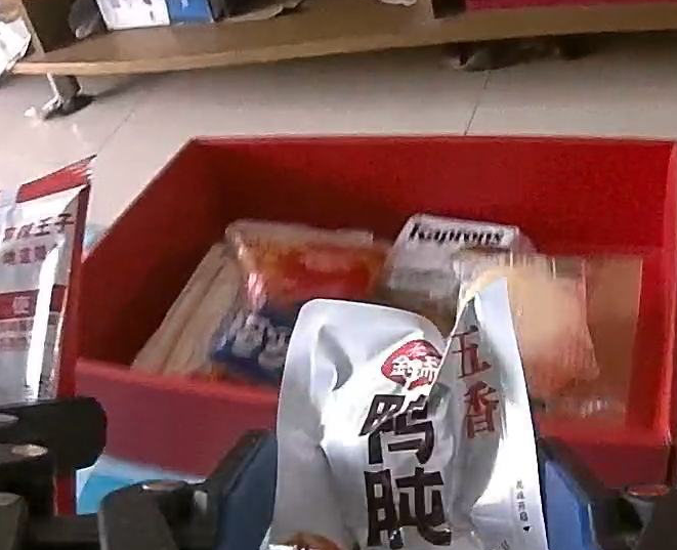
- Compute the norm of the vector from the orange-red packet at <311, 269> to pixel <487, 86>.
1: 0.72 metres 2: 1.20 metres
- 1
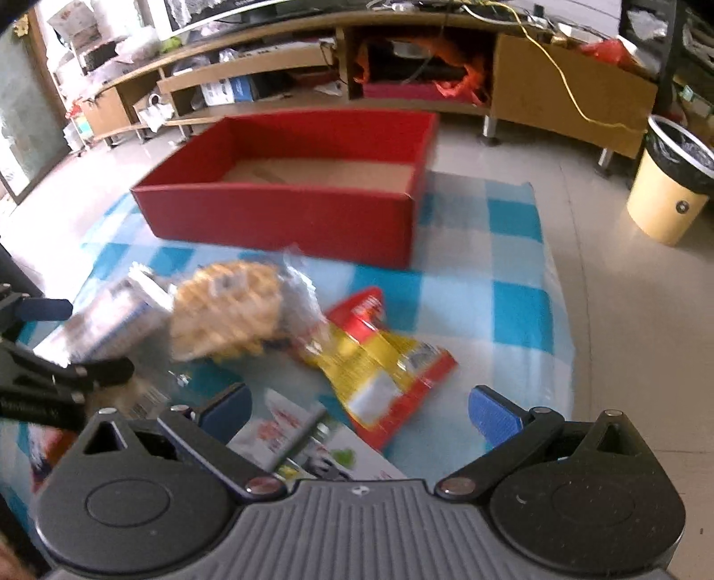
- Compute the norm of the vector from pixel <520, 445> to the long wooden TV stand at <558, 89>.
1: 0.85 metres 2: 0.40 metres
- 1
